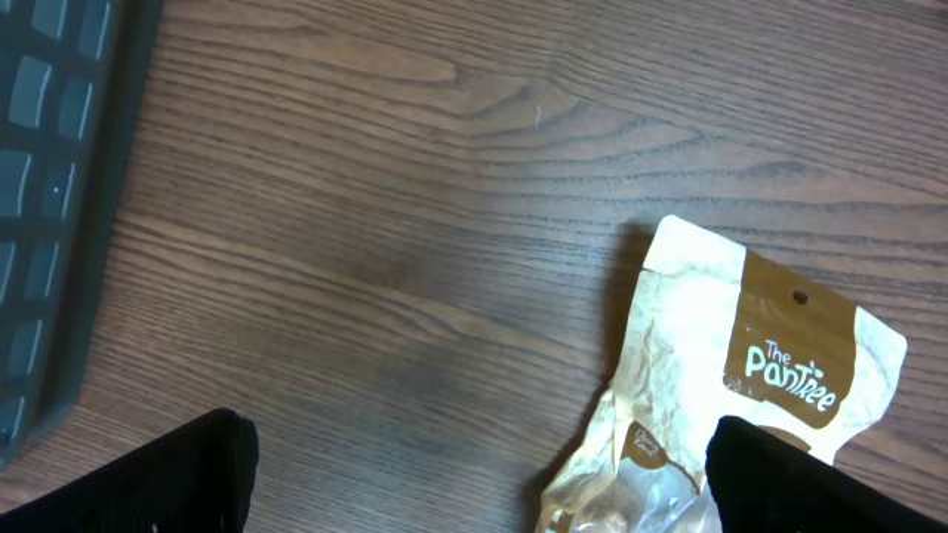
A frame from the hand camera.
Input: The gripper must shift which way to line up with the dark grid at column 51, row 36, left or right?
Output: Left.
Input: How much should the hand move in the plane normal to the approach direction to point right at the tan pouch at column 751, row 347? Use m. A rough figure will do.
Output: Right: 0.12 m; down: 0.05 m.
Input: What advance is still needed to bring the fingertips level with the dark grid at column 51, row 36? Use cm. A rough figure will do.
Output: 14 cm.
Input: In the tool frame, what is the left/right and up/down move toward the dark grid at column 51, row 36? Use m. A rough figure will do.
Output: Left: 0.17 m; up: 0.07 m.
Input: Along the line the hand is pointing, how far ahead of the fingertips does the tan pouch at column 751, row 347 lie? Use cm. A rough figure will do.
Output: 10 cm.
